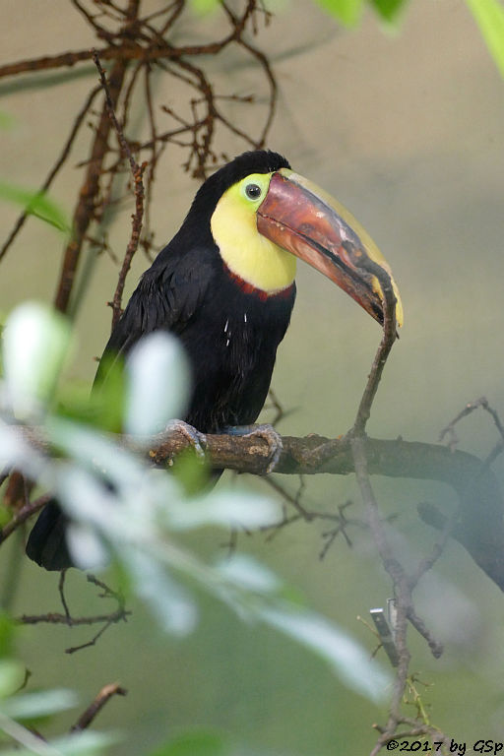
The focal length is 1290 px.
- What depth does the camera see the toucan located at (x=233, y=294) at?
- 117.4 cm.
